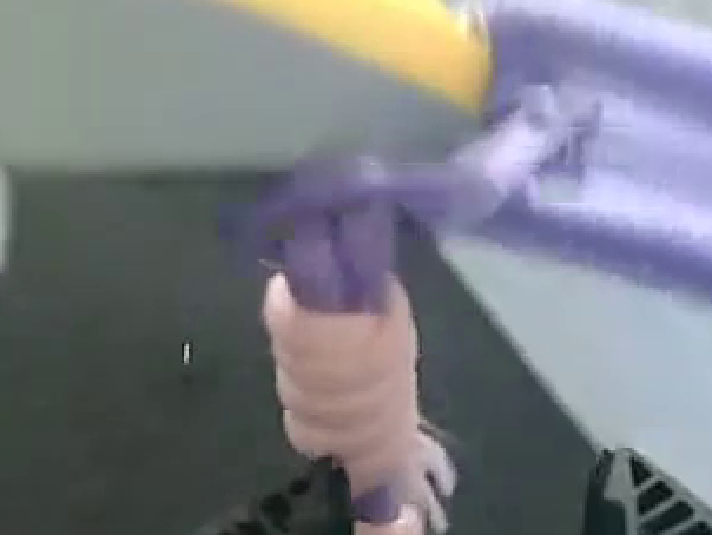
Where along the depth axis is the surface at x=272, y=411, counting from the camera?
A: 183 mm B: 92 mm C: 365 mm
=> C: 365 mm
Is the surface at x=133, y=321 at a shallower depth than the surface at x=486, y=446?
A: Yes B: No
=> B: No
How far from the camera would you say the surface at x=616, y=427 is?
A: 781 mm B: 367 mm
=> B: 367 mm
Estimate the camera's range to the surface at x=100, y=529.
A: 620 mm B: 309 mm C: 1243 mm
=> B: 309 mm
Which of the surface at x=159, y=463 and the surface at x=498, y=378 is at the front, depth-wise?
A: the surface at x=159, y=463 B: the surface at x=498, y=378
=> A: the surface at x=159, y=463
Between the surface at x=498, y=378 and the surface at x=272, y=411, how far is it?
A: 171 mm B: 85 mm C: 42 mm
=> B: 85 mm
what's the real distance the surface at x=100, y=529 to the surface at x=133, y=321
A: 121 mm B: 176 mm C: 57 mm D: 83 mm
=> A: 121 mm
